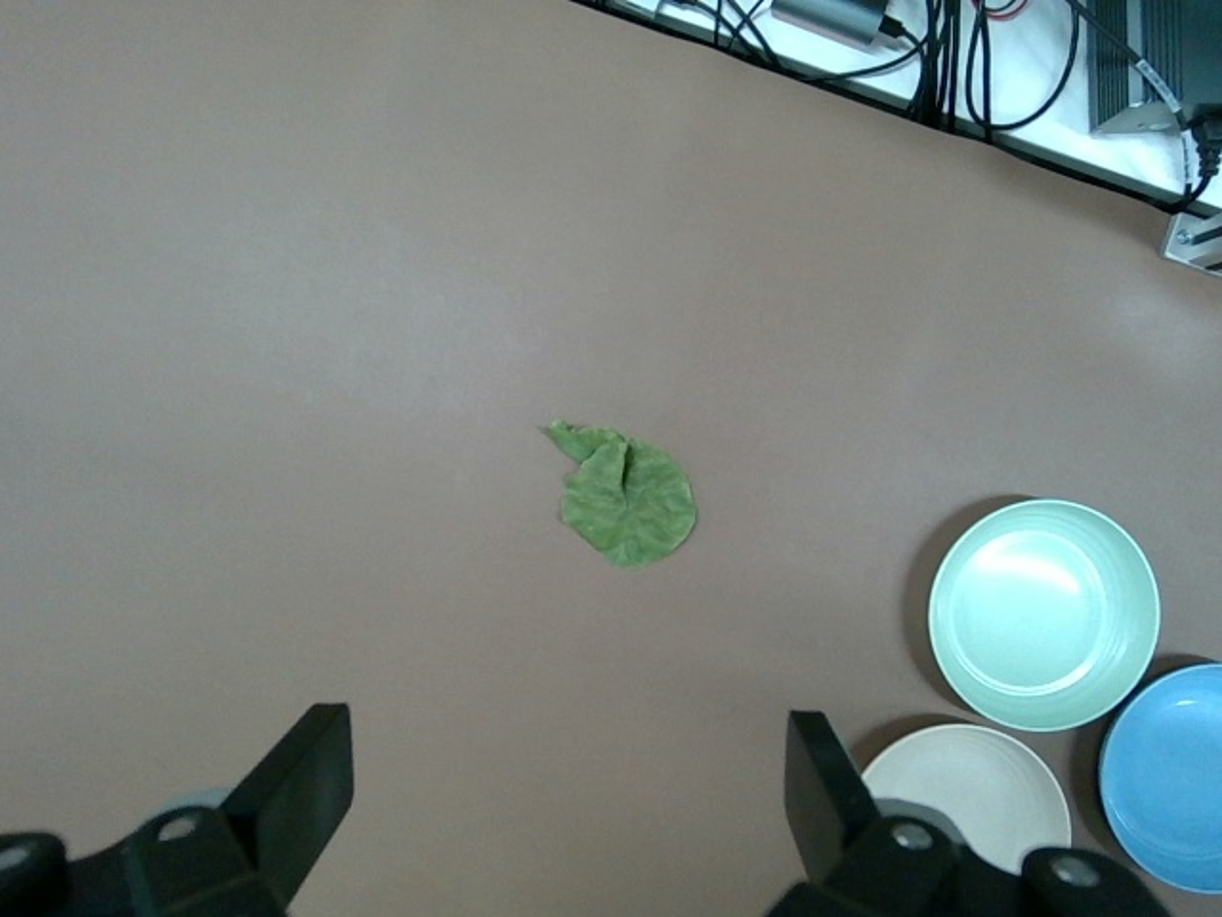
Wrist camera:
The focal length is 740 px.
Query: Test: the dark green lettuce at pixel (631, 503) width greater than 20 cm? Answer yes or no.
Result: no
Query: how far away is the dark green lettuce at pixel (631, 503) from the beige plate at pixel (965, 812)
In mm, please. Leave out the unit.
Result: 396
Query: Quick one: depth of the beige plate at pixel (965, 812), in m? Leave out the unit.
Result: 0.638
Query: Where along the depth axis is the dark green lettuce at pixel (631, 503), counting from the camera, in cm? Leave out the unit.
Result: 63.9
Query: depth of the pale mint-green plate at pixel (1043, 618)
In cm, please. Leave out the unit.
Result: 63.9
